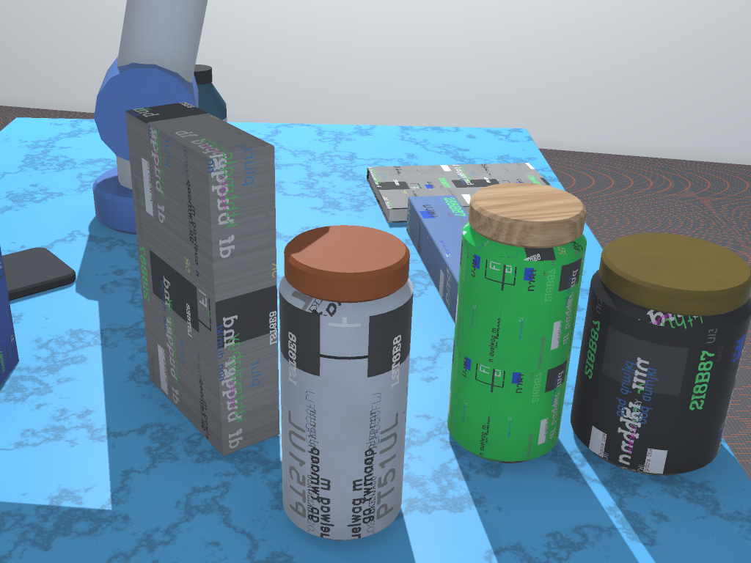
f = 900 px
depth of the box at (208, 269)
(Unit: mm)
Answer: 476
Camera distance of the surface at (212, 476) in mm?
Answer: 507
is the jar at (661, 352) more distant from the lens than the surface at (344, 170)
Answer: No.
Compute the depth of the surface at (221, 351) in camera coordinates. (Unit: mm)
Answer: 494
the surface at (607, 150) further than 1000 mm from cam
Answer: Yes.
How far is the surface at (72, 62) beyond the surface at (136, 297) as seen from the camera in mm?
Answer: 3142
